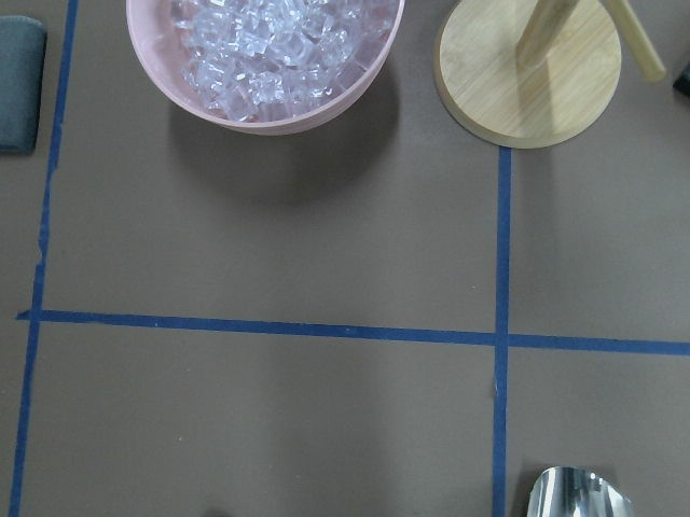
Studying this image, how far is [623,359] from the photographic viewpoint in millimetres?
390

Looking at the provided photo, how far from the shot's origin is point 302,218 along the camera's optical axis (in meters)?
0.427

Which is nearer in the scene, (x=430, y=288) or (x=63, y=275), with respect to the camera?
(x=430, y=288)

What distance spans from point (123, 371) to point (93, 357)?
31 mm

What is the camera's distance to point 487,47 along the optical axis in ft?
1.361

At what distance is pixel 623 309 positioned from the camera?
0.395 meters

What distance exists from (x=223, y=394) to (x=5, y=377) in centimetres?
19.9

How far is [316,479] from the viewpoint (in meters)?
0.403

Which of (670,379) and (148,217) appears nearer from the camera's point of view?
(670,379)

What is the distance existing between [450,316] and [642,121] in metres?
0.225

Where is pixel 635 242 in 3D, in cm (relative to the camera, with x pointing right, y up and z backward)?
(23.2, 1.1, -39.9)

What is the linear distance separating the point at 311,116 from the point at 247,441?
0.868 ft

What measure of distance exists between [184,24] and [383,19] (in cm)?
15.8

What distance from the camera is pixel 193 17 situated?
0.397 metres

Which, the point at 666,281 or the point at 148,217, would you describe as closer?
the point at 666,281

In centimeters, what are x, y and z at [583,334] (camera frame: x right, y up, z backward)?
(18.8, -6.2, -39.5)

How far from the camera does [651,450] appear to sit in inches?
15.02

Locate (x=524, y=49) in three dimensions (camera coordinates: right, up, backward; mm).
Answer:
(140, 164, -393)

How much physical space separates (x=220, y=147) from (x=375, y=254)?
168 millimetres

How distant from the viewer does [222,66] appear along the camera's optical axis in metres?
0.392

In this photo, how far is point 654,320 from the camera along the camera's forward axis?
0.391 m
